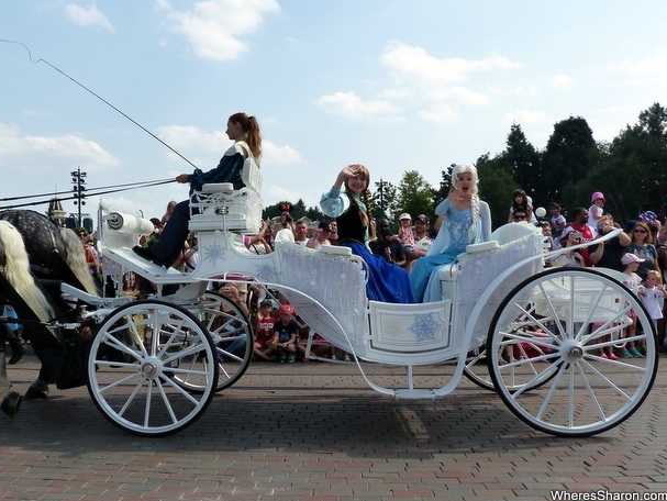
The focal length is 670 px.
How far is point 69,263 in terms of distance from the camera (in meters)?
6.36

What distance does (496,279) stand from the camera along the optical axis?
476 cm

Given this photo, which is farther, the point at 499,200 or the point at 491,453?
the point at 499,200

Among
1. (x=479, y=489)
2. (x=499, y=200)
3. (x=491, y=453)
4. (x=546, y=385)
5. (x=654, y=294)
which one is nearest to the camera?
(x=479, y=489)

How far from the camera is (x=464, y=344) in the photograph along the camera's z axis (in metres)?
4.76

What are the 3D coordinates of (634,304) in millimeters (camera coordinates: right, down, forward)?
(2067, 374, 4591)

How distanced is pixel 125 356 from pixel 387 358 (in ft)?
6.86

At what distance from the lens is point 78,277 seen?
636 cm

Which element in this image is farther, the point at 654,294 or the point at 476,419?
the point at 654,294

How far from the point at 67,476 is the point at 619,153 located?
56.5 metres

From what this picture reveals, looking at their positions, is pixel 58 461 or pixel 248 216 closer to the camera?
pixel 58 461

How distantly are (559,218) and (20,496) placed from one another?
9.45 metres

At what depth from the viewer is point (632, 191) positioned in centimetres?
5077

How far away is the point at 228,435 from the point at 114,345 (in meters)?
1.06

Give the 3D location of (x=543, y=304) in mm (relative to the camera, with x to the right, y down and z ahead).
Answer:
(1757, 455, 5594)

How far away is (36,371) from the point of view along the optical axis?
8136 millimetres

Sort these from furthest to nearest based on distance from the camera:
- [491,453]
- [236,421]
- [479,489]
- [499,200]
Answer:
[499,200]
[236,421]
[491,453]
[479,489]

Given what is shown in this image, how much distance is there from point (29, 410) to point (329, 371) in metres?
3.37

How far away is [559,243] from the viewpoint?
9.57 m

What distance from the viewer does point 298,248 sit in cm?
494

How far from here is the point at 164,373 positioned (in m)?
5.34

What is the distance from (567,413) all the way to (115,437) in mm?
3573

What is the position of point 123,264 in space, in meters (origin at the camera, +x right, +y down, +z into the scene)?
(-1.64, 0.11, 5.21)
